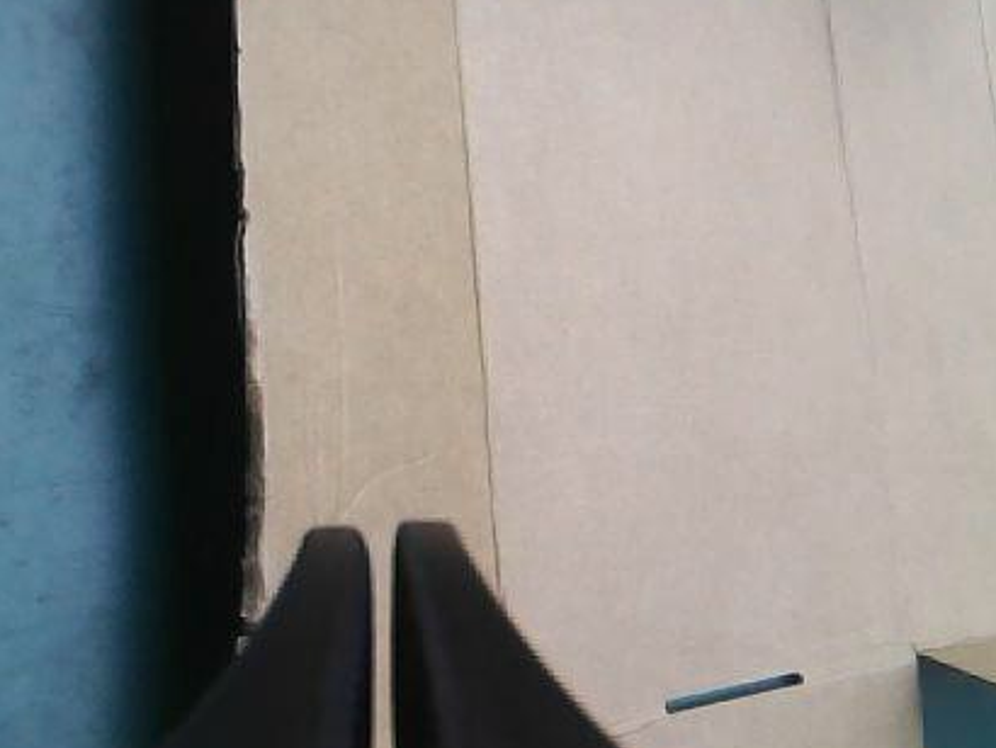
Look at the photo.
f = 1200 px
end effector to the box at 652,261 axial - 10.3 inches
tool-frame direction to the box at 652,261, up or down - Down
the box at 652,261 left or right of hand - Right
